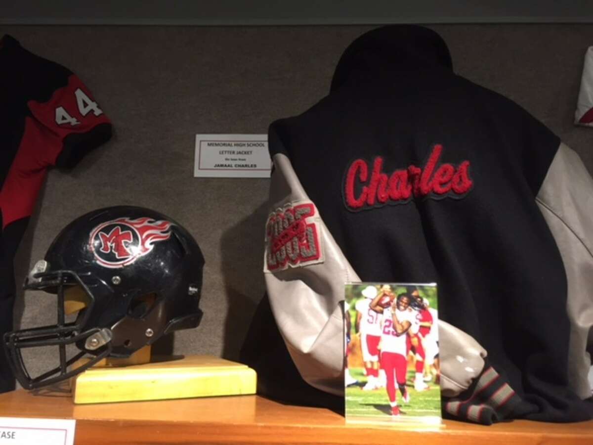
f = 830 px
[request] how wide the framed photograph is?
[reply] 0.12 m
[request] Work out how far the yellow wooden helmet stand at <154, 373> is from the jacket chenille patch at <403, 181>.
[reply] 0.48 m
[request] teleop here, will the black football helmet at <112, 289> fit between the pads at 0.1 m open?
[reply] No
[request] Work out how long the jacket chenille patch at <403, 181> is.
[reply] 0.19 m
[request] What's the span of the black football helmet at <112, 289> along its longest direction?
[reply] 0.36 m
